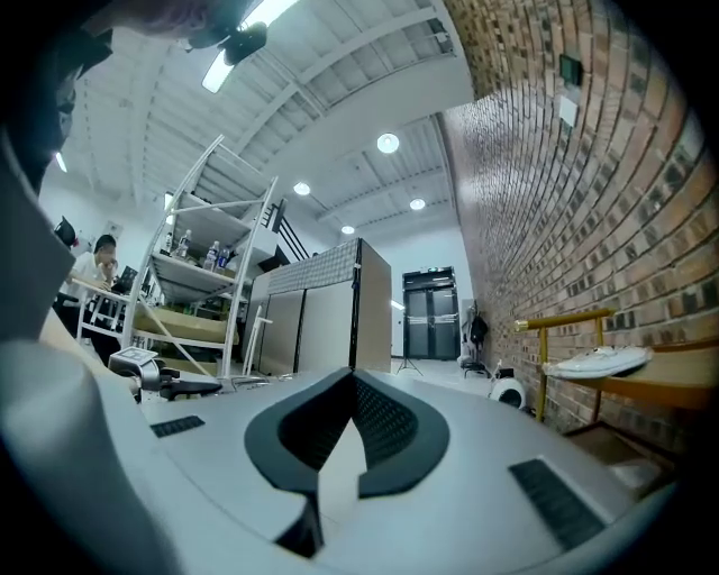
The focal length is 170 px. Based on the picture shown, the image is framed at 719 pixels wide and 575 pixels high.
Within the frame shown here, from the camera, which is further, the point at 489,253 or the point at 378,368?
the point at 489,253

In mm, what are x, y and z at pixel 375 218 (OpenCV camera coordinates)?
(978, -2910, 7112)

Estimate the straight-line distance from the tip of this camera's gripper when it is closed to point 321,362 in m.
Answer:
1.798

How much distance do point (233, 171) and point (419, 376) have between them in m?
3.904

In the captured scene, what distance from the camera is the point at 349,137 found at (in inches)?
53.13

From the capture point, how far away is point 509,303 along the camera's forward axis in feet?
4.744

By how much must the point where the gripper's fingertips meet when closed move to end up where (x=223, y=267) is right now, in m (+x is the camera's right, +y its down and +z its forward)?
(-0.861, -0.165, 0.858)

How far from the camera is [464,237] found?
469.5 cm

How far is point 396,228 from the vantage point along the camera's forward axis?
6902 millimetres

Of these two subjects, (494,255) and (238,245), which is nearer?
(238,245)

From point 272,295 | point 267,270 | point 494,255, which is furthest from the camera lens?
point 267,270

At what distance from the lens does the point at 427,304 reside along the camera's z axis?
5571 millimetres

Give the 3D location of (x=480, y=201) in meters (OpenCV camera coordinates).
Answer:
(1.803, -1.184, 1.939)

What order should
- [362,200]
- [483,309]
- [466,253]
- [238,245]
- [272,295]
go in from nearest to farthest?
[238,245]
[272,295]
[483,309]
[466,253]
[362,200]

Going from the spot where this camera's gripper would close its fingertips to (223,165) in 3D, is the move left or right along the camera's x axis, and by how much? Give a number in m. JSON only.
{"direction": "left", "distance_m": 1.003}

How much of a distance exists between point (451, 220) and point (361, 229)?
4009 millimetres

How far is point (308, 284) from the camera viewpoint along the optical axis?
2.189 meters

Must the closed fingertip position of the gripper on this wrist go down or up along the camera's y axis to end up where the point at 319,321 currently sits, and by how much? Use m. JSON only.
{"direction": "down", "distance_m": 0.370}

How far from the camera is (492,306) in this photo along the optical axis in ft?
7.311

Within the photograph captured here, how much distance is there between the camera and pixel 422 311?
559.0 cm

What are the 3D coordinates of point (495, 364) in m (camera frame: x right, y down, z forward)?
(2.127, 1.192, 1.952)

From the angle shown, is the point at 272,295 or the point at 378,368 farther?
the point at 272,295

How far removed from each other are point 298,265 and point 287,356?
130.8 centimetres

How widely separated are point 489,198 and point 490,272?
1181mm

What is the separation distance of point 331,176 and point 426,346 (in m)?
6.545

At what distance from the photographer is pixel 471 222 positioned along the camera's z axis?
10.125ft

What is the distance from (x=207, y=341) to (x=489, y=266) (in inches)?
131.57
